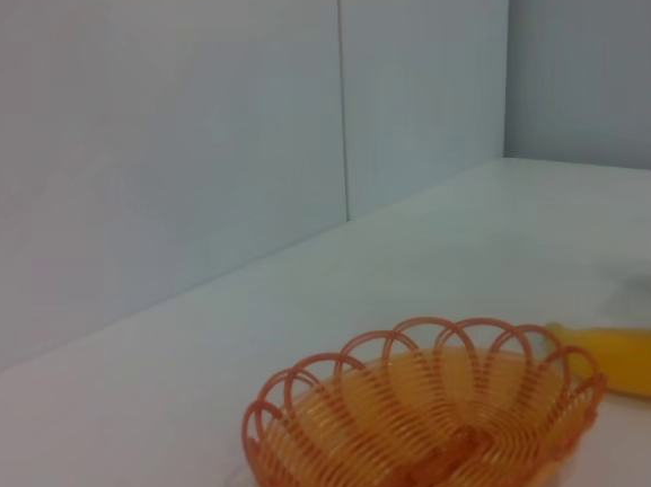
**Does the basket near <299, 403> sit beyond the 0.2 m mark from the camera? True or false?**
True.

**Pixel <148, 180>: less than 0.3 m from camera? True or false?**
False.

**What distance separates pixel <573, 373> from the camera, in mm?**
397 mm.

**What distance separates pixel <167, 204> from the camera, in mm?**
536 mm.

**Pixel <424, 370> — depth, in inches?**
14.9 in.

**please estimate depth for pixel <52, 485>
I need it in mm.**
343 mm.

